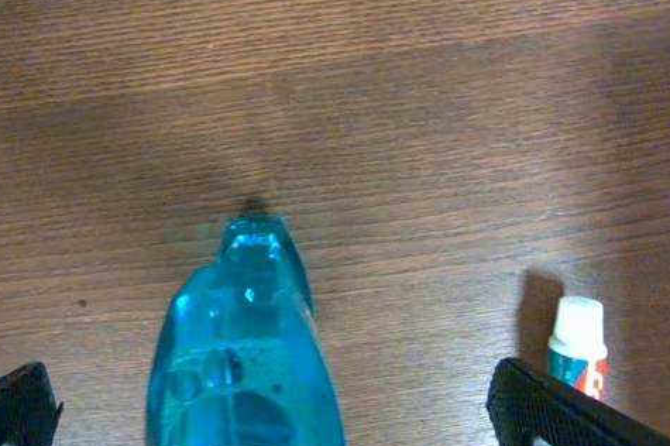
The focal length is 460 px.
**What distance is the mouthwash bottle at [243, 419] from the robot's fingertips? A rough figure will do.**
About 2 centimeters

